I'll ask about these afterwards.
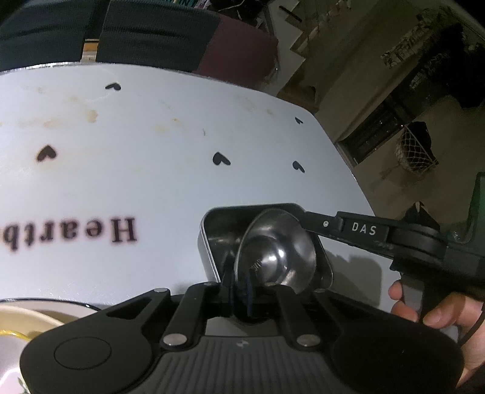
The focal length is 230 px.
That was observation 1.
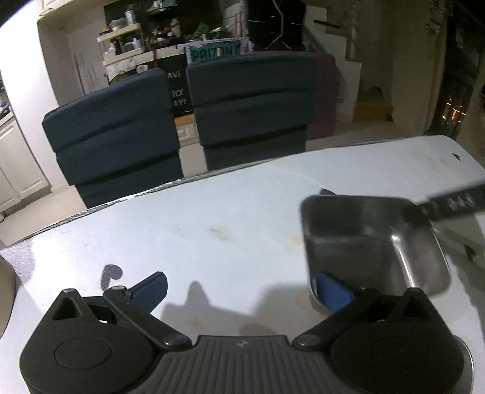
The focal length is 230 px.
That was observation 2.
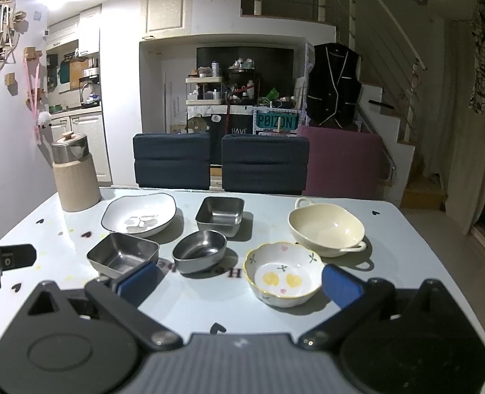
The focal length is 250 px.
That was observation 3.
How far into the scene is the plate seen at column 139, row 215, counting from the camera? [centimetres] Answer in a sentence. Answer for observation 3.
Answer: The distance from the camera to the plate seen at column 139, row 215 is 65.5 cm.
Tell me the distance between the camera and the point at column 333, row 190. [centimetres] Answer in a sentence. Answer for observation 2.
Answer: The point at column 333, row 190 sits 27.3 cm from the camera.
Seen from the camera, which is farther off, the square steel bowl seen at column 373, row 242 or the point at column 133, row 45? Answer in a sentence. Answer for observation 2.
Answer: Between the square steel bowl seen at column 373, row 242 and the point at column 133, row 45, the more distant from the lens is the point at column 133, row 45.
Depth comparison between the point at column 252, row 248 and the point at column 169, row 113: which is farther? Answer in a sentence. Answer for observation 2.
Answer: Between the point at column 252, row 248 and the point at column 169, row 113, the object deeper in the scene is the point at column 169, row 113.
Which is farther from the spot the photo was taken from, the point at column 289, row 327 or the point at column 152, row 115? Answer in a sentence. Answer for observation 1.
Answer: Seen from the camera, of the point at column 289, row 327 and the point at column 152, row 115 the further one is the point at column 152, row 115.
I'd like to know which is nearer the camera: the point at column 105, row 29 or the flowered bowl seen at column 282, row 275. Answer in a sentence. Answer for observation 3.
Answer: Measured from the camera, the closer of the point at column 105, row 29 and the flowered bowl seen at column 282, row 275 is the flowered bowl seen at column 282, row 275.
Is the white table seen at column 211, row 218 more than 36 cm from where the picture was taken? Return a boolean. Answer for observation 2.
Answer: false
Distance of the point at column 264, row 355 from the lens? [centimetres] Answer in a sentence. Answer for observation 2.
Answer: From the lens, the point at column 264, row 355 is about 5.6 cm away.
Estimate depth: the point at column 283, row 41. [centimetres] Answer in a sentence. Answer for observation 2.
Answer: As far as I can tell, the point at column 283, row 41 is 123.5 cm from the camera.
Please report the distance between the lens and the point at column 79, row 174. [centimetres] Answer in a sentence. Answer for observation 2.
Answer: The depth at the point at column 79, row 174 is 56.7 cm.
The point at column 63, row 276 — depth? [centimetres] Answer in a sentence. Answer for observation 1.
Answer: The point at column 63, row 276 has a depth from the camera of 14.4 cm.
